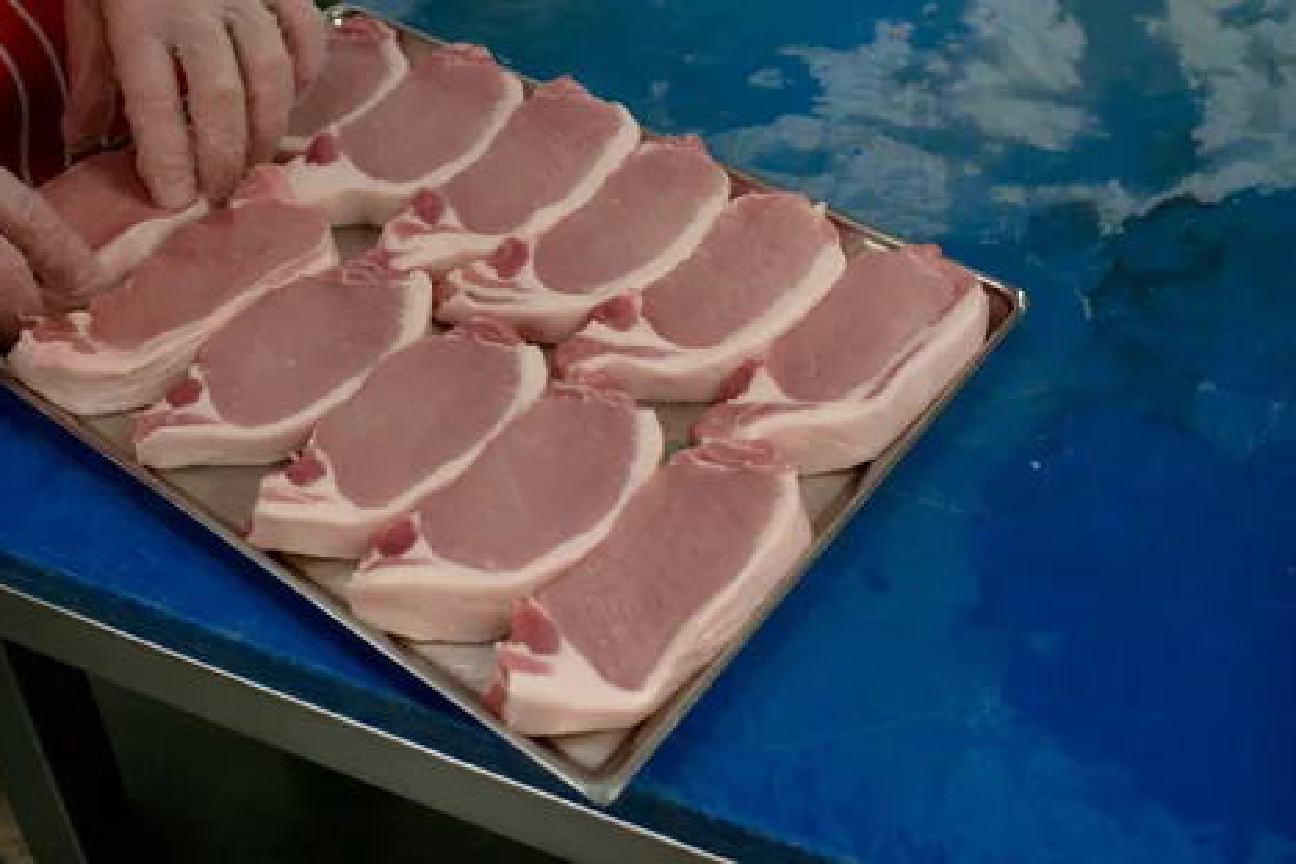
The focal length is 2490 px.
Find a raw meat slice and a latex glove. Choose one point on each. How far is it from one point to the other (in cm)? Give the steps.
Raw meat slice: at (175, 303), depth: about 119.1 cm
Latex glove: at (184, 20), depth: about 121.7 cm
Offset in the image plane: about 13.8 cm
Depth offset = 121.7 - 119.1 = 2.6 cm
Total distance = sqrt(offset in the image plane^2 + depth offset^2) = sqrt(13.8^2 + 2.6^2) = 14.0 cm
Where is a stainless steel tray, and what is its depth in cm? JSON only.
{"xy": [474, 663], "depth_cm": 105.3}
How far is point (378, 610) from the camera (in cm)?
105.9
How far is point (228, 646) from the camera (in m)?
1.082
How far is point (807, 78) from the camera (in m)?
1.359
